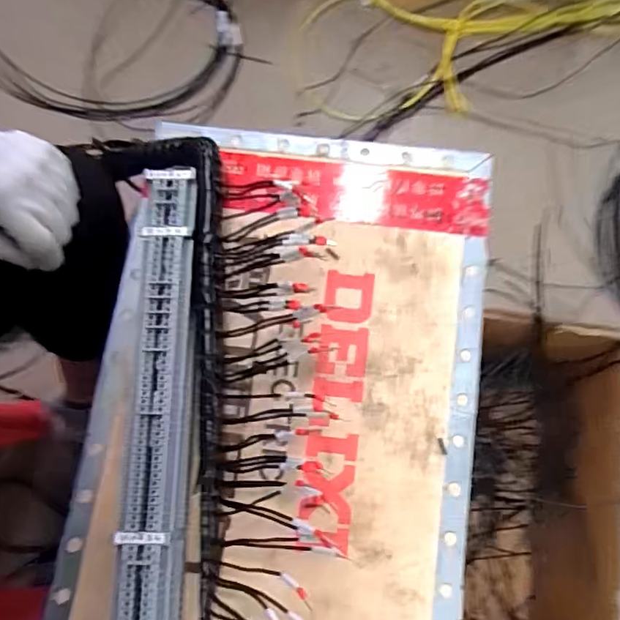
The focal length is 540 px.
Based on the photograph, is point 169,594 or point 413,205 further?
point 413,205

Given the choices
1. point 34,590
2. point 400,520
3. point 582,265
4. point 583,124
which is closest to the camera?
point 400,520

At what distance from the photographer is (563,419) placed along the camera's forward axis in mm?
728

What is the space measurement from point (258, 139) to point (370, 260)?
0.167m

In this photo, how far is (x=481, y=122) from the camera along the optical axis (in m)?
1.003

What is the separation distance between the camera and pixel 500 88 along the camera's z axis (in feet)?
3.378

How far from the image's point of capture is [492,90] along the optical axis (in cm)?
102.7

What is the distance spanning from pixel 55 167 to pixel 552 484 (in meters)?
0.660

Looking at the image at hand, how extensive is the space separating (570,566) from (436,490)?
28.2 centimetres

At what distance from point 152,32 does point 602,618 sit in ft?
4.209

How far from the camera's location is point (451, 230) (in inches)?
19.99

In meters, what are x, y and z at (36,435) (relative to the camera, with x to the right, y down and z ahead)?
(-0.405, 0.189, 0.790)

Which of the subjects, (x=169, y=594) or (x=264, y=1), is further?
(x=264, y=1)

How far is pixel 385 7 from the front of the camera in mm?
1082

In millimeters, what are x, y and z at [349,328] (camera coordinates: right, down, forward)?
(35, 19, 481)

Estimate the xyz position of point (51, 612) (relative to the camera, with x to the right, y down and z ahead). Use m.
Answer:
(-0.209, 0.246, 0.416)

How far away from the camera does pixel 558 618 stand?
0.568 meters

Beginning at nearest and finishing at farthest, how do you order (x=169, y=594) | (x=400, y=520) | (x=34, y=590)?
(x=169, y=594) < (x=400, y=520) < (x=34, y=590)

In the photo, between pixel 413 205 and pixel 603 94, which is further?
pixel 603 94

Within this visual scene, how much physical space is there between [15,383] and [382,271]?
2.270 ft

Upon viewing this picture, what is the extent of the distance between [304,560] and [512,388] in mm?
483

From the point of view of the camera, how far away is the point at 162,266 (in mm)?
459

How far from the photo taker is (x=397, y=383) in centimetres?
46.2
